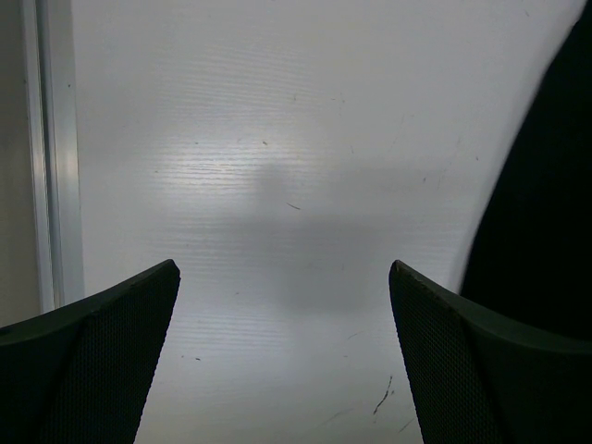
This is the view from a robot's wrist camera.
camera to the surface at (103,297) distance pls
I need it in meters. ~0.104 meters
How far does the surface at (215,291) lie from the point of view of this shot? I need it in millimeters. ~311 millimeters
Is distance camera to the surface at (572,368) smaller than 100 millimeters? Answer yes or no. Yes
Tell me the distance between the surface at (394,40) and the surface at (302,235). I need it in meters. ~0.179 meters
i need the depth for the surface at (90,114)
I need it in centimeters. ~28.7 centimeters
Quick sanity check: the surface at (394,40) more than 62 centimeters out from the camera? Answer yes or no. No
